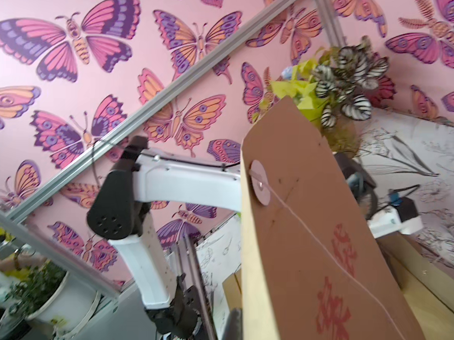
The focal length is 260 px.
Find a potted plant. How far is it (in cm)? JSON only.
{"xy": [51, 298], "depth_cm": 77.8}
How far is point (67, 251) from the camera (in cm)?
77.8
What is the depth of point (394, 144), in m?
0.669
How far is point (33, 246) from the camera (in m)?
0.720
